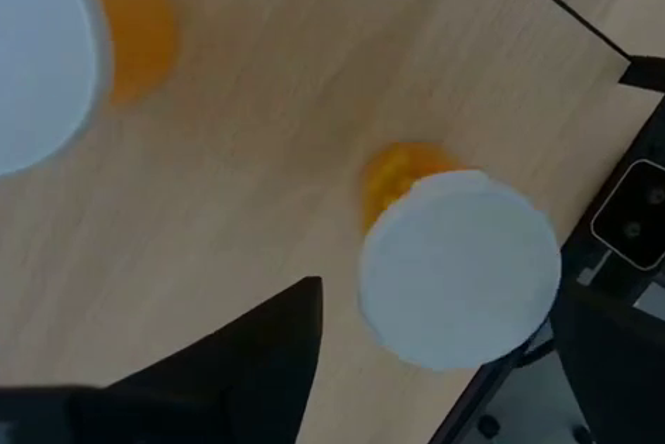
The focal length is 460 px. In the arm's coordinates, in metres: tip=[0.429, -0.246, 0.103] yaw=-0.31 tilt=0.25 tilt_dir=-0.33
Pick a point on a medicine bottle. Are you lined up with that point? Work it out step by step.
Medicine bottle: pixel (458, 289)
Spot straight below the gripper: (444, 299)
Error right in the picture ≈ -0.001 m
Error up in the picture ≈ 0.008 m
Picture right, in the arm's axes = (cos(yaw), sin(yaw)) = (cos(-0.31), sin(-0.31)) = (0.952, -0.305)
Picture up, in the arm's axes = (-sin(yaw), cos(yaw)) = (0.305, 0.952)
Move = error right * picture right + error up * picture up = -0.001 * (0.952, -0.305) + 0.008 * (0.305, 0.952) = (0.001, 0.008) m
Goal = tip + move = (0.429, -0.246) + (0.001, 0.008) = (0.430, -0.238) m
Length of the move = sqrt(0.001^2 + 0.008^2) = 0.008 m
Lined up (within 0.02 m)? 0.008 < 0.02, so yes
